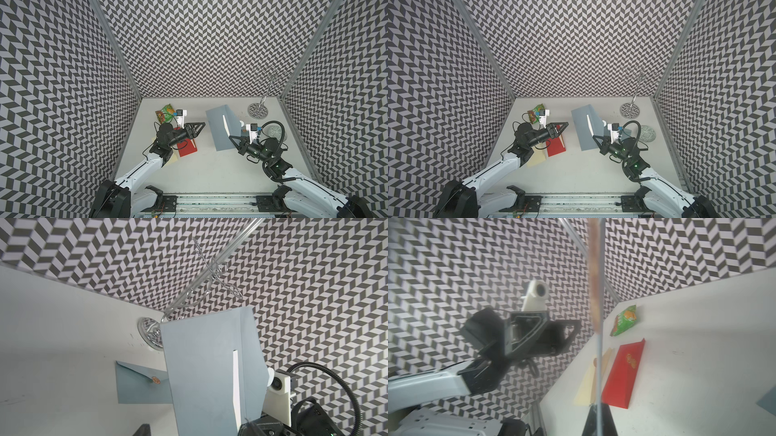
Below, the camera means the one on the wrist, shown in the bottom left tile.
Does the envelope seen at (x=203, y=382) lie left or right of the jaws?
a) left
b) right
b
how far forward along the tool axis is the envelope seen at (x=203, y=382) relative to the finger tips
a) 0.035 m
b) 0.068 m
b
